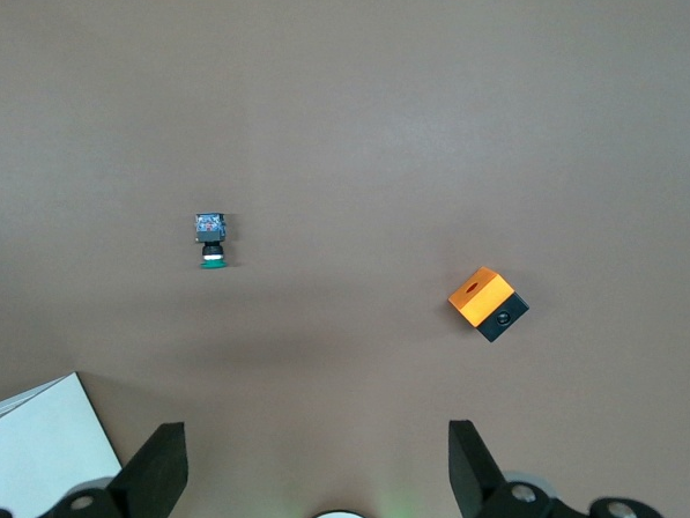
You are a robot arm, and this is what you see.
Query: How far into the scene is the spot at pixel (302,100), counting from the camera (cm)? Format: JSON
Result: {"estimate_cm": 63.6}
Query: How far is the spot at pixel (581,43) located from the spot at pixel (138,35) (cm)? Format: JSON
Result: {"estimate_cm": 61.9}
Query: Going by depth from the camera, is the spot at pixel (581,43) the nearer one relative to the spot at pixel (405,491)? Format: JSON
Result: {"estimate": true}
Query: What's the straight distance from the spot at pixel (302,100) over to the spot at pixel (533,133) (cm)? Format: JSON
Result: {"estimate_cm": 33.3}
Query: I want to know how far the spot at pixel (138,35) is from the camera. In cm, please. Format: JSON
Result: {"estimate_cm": 62.7}
